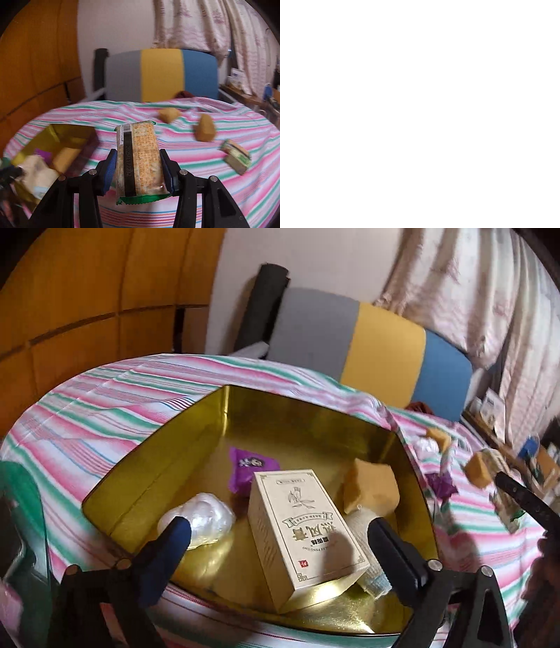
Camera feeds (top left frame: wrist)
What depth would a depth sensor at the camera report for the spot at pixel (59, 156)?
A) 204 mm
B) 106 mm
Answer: A) 204 mm
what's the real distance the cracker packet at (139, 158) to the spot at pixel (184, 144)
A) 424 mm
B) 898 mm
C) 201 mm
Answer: C) 201 mm
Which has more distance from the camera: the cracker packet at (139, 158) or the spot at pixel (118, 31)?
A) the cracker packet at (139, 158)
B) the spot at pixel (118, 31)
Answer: B) the spot at pixel (118, 31)
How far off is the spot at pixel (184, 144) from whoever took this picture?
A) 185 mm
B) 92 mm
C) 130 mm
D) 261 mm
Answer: D) 261 mm
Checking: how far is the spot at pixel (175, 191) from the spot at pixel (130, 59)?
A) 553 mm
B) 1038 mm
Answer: B) 1038 mm
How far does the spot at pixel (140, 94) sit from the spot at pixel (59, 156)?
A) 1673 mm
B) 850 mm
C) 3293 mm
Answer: B) 850 mm
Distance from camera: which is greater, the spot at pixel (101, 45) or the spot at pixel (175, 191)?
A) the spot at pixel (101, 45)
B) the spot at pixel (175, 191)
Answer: A) the spot at pixel (101, 45)
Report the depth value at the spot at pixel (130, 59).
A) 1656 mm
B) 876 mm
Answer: B) 876 mm
